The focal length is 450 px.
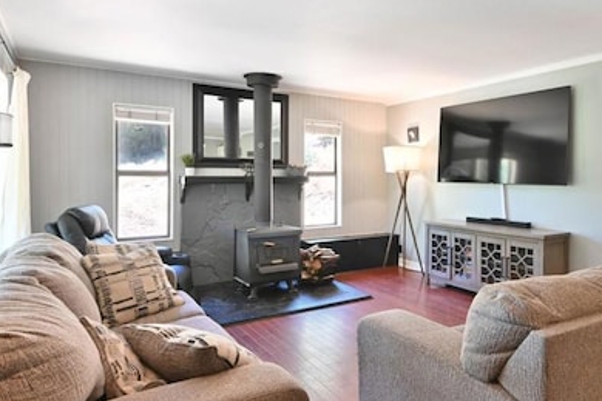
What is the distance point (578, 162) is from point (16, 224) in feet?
15.8

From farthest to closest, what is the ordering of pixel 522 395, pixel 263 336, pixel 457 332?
pixel 263 336 → pixel 457 332 → pixel 522 395

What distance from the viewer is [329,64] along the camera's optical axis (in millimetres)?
4405

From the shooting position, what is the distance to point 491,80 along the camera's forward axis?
16.0ft

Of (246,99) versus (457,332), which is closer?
(457,332)

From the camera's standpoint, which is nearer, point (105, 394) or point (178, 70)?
point (105, 394)

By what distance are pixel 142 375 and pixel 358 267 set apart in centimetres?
485

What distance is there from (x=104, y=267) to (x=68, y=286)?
27.5 inches

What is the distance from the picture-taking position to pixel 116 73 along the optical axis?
4908mm

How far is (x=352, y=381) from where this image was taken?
2.85m

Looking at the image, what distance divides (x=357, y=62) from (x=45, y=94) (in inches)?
120

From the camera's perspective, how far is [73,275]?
7.59 ft

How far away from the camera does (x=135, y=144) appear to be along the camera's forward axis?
506 cm

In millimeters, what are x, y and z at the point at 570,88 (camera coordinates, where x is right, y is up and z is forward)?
(2585, 1073, 4073)

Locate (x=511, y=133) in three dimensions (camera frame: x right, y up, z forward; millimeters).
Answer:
(2238, 713, 4571)

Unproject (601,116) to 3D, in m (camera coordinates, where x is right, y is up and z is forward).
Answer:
(2.74, 0.77, 3.86)

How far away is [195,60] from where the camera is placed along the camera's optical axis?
4.44 metres

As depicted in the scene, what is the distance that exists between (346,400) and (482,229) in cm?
271

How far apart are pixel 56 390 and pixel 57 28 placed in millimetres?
3268

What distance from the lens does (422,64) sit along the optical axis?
4310 mm

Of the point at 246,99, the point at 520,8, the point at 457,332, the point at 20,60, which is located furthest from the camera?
the point at 246,99

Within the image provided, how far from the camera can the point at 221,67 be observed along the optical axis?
4.65 m

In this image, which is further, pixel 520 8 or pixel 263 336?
pixel 263 336
